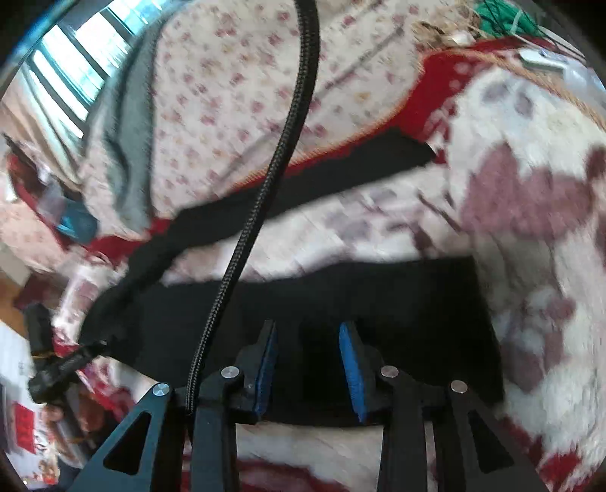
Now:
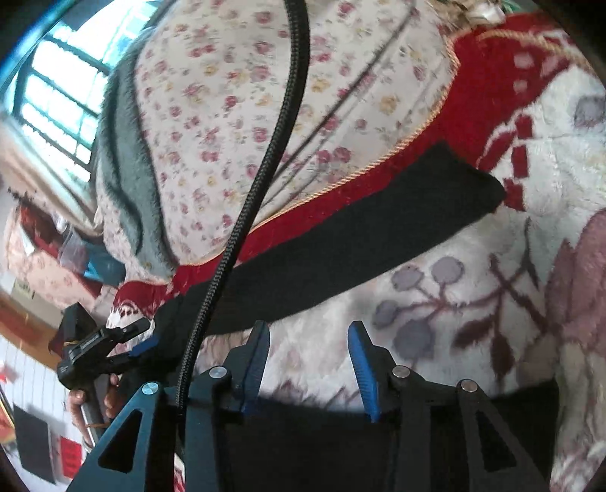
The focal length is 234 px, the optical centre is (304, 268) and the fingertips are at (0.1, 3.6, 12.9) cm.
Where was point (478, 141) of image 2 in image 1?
[420, 122]
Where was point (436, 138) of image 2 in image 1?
[393, 124]
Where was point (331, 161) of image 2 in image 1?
[310, 135]
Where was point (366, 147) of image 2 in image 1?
[338, 128]
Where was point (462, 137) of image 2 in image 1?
[410, 121]
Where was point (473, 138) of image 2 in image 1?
[417, 121]
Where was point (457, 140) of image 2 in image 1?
[406, 123]
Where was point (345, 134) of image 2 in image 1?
[324, 116]
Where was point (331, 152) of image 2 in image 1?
[311, 128]
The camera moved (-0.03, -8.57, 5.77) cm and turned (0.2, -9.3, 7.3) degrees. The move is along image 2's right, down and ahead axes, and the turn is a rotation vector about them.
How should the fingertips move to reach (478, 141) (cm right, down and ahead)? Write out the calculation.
Same point in image 1: (420, 122)
Lens distortion: too large to triangulate
Estimated depth ~ 15.3 cm
Right of the camera ~ 16.8 cm
Down from the camera ~ -12.2 cm
Offset = (right, down, depth) - fingertips = (16.8, -12.2, 15.3) - (0.1, 3.6, 12.9) = (16.7, -15.8, 2.4) cm
Between the fingers? no
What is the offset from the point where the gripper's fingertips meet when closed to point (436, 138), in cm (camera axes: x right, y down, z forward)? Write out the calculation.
Same point in image 1: (393, 124)
Lens distortion: too large to triangulate
Estimated depth ~ 21.0 cm
Right of the camera ~ 15.4 cm
Down from the camera ~ -15.2 cm
Offset = (right, down, depth) - fingertips = (15.4, -15.2, 21.0) - (0.1, 3.6, 12.9) = (15.3, -18.8, 8.1) cm
Between the fingers? no
